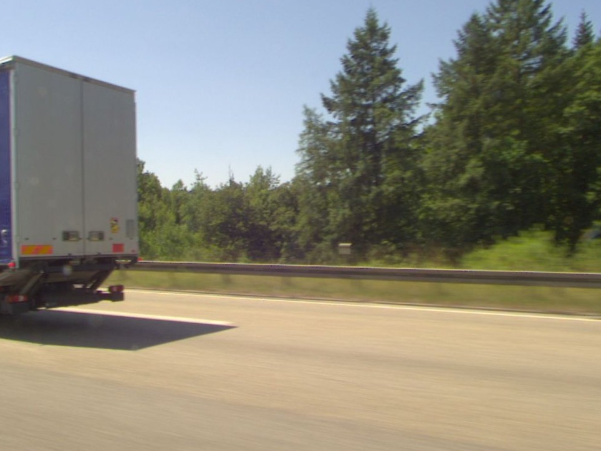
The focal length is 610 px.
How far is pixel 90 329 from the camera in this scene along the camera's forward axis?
31.2 feet

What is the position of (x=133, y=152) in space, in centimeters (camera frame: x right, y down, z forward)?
(-263, -110, 942)

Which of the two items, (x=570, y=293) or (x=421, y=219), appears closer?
(x=570, y=293)

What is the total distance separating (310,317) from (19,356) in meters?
5.45

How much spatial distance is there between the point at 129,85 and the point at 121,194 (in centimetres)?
164

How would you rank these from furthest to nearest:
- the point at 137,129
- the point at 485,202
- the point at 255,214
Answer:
the point at 255,214 → the point at 485,202 → the point at 137,129

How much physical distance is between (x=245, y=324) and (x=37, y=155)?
422cm

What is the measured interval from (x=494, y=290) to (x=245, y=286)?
247 inches

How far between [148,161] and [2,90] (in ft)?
7.74

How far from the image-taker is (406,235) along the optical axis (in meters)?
51.4

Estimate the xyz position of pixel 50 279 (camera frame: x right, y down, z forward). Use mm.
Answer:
(-3628, 753, 8601)

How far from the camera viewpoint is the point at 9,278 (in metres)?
9.91

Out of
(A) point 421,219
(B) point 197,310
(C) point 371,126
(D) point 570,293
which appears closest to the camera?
(B) point 197,310

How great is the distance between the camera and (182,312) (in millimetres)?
11751

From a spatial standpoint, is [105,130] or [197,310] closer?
[105,130]

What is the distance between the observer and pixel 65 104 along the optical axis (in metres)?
8.19

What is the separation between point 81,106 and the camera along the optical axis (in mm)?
8465

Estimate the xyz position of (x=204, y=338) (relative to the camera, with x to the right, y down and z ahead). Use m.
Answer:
(-1.42, 1.59, 8.86)

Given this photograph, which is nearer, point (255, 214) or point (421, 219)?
point (421, 219)

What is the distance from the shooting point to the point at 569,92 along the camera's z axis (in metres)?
51.4

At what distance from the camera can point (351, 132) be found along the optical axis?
5443 cm

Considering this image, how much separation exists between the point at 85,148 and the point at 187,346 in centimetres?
305

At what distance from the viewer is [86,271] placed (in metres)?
8.46
